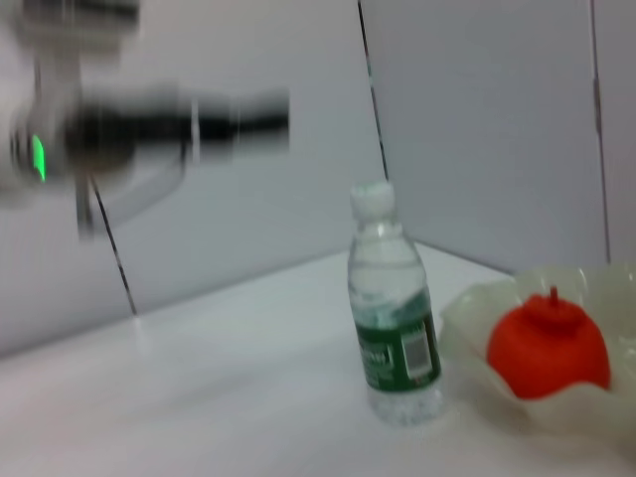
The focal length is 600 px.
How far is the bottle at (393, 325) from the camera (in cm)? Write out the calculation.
Actual size ≈ 18.1 cm
Edges: (371, 184), (410, 424)
Size in pixels = √((410 - 371)² + (424 - 184)²) = 243 px
Distance = focal length × actual size / size in pixels = 600 × 18.1 / 243 = 44.7 cm
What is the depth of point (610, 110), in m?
0.50
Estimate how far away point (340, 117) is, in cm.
84.6
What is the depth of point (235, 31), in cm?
77.2
